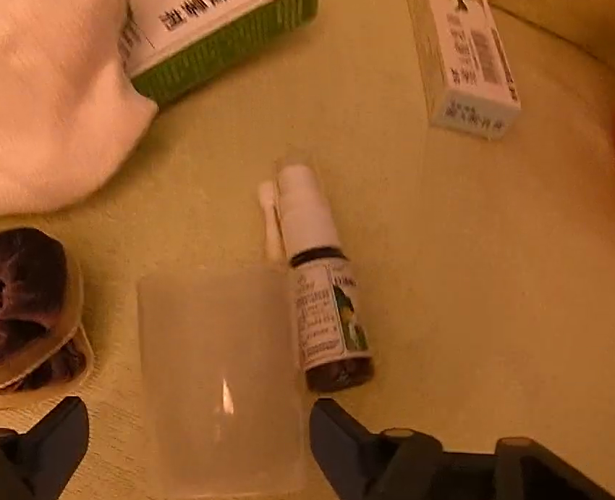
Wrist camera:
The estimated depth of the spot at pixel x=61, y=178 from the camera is 0.175 m.
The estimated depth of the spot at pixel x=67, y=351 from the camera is 0.162 m.
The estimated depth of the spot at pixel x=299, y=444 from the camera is 0.167 m.
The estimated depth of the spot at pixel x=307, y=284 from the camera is 0.178 m.
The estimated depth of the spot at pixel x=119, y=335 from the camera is 0.180 m.
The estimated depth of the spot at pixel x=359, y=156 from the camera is 0.233 m.
